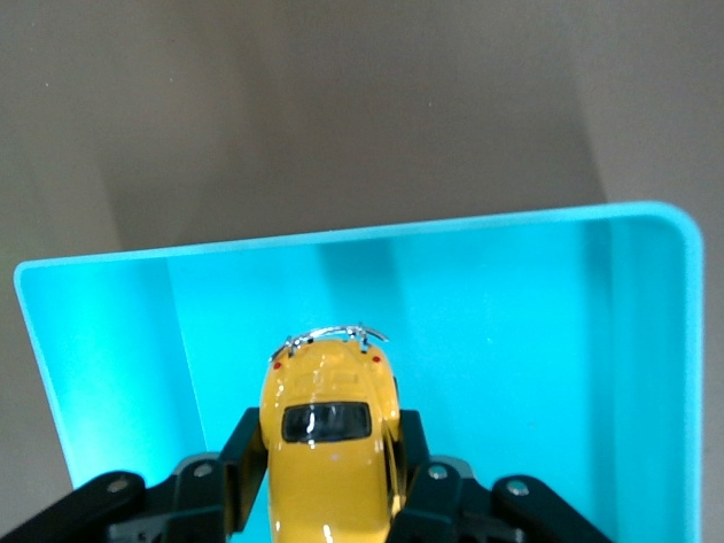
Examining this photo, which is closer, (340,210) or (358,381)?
(358,381)

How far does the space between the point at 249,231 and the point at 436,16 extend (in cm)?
17.6

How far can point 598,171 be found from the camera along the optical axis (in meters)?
0.223

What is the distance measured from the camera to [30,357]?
44.3cm

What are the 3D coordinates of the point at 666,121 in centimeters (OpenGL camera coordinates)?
(14.4, 7.1, -20.8)

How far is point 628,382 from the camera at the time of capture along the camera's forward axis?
0.222 metres

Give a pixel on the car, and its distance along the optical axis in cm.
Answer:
(331,439), 13.6 cm

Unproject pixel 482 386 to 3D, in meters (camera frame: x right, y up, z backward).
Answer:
(0.073, -0.070, -0.269)

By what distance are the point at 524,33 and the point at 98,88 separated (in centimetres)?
30.1

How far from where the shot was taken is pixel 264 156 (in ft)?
0.956

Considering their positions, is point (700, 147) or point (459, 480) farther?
point (700, 147)

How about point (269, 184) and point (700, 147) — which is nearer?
point (700, 147)

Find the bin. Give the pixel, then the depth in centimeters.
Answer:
(535, 327), 25.0 centimeters

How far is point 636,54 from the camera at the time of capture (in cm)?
20.6

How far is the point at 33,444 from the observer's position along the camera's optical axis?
1.561 feet

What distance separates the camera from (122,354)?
0.310m

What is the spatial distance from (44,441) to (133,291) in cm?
27.9

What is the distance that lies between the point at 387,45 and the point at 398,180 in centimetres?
7.5

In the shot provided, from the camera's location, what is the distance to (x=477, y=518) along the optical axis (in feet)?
0.342
